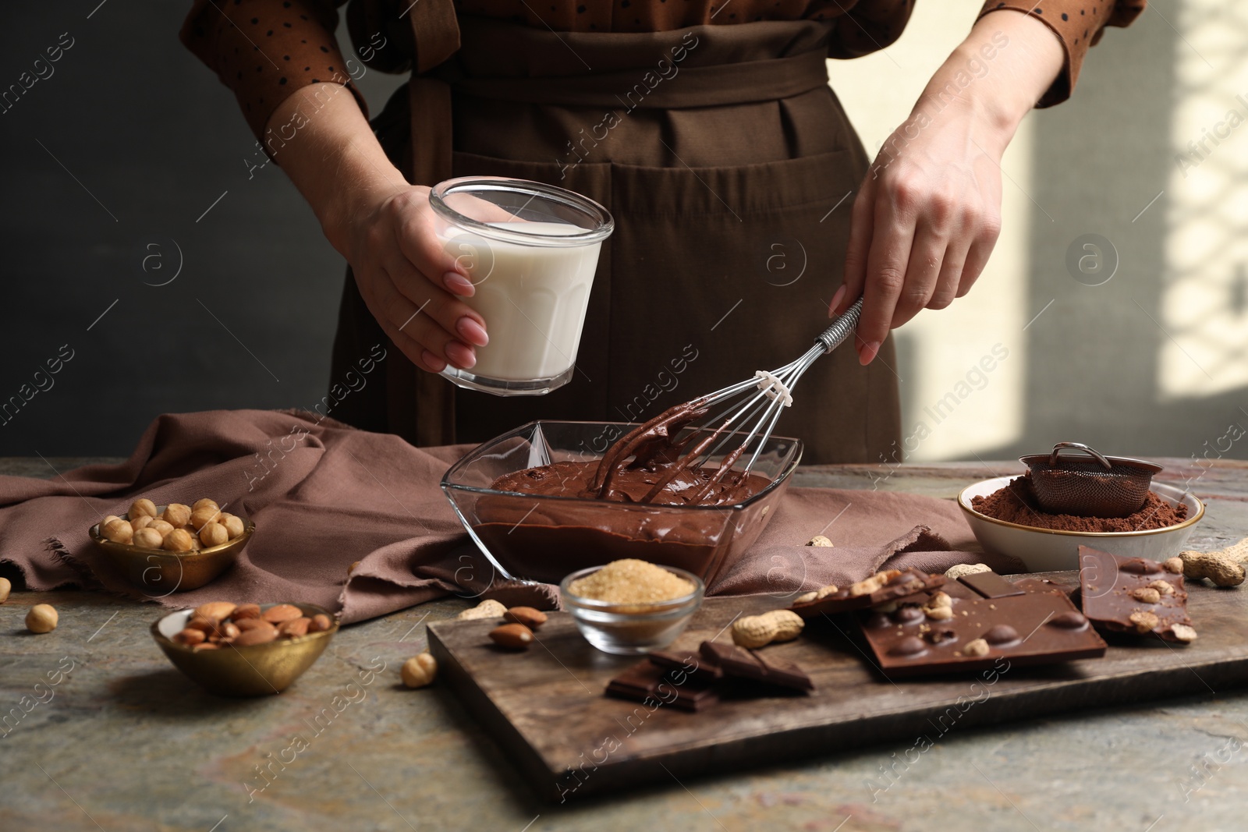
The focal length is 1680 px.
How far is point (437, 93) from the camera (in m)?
1.157
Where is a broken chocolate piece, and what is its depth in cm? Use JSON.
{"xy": [985, 632], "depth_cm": 79.4}
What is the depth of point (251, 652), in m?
0.768
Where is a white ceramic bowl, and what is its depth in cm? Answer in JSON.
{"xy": [1070, 542], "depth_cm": 92.4}
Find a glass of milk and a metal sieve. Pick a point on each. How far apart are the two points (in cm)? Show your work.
Glass of milk: at (522, 277), depth ≈ 90.9 cm
Metal sieve: at (1089, 482), depth ≈ 93.0 cm
Difference in the image plane ≈ 33.2 cm
Depth difference = 93.0 - 90.9 = 2.1 cm
Distance = √(difference in the image plane² + depth difference²) = √(33.2² + 2.1²) = 33.3 cm
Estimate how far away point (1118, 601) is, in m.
0.834
